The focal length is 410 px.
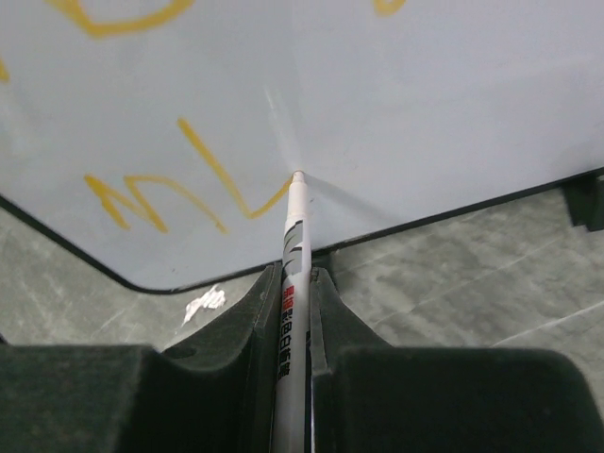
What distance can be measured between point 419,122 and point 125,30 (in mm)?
111

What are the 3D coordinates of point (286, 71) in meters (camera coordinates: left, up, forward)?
(0.005, 0.053, 0.139)

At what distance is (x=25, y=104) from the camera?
13.6 centimetres

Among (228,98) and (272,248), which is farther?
(272,248)

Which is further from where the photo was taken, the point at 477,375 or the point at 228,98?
the point at 228,98

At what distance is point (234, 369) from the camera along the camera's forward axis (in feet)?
0.21

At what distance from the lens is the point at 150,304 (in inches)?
10.77

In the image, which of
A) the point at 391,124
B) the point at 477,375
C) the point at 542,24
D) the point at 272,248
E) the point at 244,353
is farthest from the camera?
the point at 272,248

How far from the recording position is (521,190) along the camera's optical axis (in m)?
0.21

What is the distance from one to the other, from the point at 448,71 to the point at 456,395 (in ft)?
0.47

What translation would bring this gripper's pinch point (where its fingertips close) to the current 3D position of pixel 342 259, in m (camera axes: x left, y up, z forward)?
(-0.026, -0.002, 0.102)

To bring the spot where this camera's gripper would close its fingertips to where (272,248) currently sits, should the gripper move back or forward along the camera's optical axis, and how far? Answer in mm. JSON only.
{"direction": "forward", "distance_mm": 78}

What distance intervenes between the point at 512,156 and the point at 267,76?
124 mm

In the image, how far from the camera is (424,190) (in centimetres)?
20.2

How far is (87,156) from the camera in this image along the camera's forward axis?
0.16 m

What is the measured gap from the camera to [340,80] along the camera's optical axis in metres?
0.14

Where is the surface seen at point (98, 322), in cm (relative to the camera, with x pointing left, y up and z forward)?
(13.8, -6.5, 28.0)

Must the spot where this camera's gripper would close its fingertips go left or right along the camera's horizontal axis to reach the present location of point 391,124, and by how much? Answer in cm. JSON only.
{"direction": "right", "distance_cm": 3.8}

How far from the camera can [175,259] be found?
0.730ft

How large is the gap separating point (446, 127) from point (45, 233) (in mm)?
186

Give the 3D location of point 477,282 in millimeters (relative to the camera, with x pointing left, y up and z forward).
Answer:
(-103, -33, 237)

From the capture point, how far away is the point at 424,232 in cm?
24.3

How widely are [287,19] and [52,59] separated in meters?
0.07

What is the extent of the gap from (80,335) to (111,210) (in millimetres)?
144

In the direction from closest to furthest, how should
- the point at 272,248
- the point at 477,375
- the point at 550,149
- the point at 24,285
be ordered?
the point at 477,375 < the point at 550,149 < the point at 272,248 < the point at 24,285

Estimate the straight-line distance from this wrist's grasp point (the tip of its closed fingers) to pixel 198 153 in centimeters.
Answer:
6.3

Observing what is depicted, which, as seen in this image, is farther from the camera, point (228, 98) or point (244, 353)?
point (228, 98)
